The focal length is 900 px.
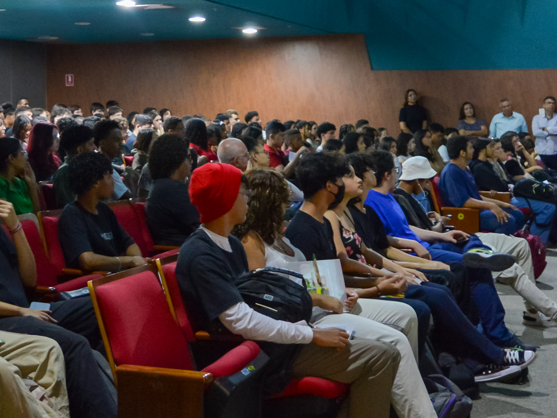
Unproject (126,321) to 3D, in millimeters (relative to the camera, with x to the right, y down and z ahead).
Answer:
(-502, 367, 2965)

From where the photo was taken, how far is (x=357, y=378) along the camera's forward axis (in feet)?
10.8

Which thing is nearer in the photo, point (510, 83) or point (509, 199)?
point (509, 199)

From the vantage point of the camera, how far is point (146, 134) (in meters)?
7.83

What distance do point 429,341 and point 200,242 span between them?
1662mm

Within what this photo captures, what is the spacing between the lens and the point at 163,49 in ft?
53.6

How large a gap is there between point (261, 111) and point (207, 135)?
324 inches

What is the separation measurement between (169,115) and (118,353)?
10.9 meters

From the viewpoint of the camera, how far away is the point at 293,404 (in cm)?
332

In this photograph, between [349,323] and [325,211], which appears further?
[325,211]

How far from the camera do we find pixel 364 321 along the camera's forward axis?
11.6 feet

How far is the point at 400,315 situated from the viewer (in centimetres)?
379

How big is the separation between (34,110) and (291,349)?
40.1 feet

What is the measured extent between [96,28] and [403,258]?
32.4 feet

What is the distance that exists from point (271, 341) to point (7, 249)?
131 cm

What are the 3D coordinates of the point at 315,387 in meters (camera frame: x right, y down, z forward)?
(0.13, 0.63, 3.26)

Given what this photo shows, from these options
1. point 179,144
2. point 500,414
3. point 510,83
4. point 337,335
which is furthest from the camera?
point 510,83

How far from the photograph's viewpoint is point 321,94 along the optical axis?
15.5m

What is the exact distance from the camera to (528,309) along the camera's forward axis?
6.05m

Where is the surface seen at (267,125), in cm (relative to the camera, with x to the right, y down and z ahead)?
(-14, -99, 1071)

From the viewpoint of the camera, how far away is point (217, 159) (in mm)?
6741

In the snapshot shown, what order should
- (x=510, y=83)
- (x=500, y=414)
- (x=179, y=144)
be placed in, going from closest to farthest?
(x=500, y=414) < (x=179, y=144) < (x=510, y=83)

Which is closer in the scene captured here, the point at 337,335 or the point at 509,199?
the point at 337,335
